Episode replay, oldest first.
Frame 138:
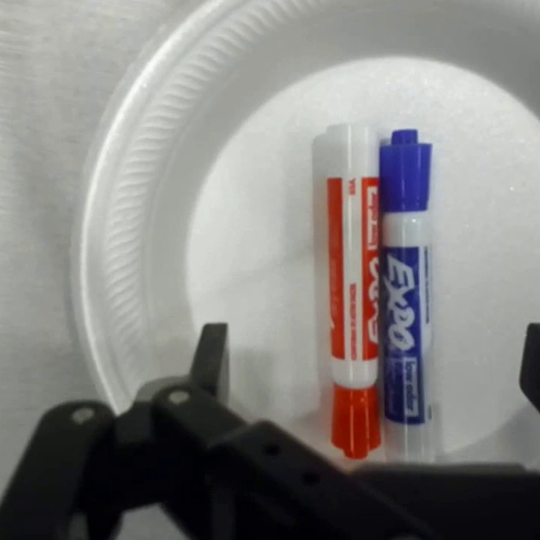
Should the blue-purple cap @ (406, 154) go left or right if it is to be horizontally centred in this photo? left
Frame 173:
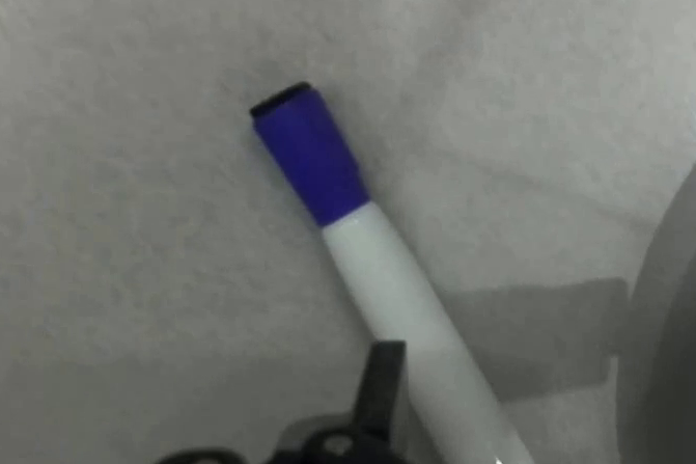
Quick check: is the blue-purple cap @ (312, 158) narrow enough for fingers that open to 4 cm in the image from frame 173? yes
